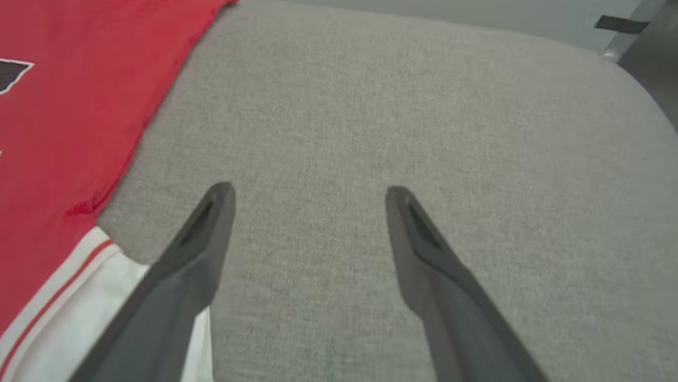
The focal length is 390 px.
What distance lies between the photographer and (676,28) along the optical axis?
1295mm

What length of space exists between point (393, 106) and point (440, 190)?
73 mm

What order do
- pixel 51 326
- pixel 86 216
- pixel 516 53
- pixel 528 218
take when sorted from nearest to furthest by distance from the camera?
pixel 51 326 < pixel 86 216 < pixel 528 218 < pixel 516 53

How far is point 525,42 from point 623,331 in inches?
10.58

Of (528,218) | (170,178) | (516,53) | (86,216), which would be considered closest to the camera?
(86,216)

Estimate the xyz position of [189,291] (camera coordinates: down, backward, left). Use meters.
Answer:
(0.020, -0.075, 0.030)

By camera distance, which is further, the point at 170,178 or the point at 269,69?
the point at 269,69

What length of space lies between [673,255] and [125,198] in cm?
31.5

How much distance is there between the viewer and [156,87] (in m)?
0.251

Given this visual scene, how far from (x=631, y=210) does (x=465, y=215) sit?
0.112m

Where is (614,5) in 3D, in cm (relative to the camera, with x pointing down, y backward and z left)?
(-25.4, -54.4, -37.8)

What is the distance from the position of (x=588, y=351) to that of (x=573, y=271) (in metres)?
0.042

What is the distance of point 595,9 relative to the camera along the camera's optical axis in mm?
552

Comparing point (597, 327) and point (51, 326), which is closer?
point (51, 326)

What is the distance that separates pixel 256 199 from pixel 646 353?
0.209 metres

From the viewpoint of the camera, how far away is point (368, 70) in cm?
30.1

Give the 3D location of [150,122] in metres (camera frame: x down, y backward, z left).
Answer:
(-0.044, -0.235, 0.122)

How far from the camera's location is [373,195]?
23.0 centimetres

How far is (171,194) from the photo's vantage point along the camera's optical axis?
0.208 m

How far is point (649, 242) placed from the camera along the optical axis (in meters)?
0.246

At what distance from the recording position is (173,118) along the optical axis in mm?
239

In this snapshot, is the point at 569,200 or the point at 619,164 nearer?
the point at 569,200

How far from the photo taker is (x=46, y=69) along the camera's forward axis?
9.75 inches
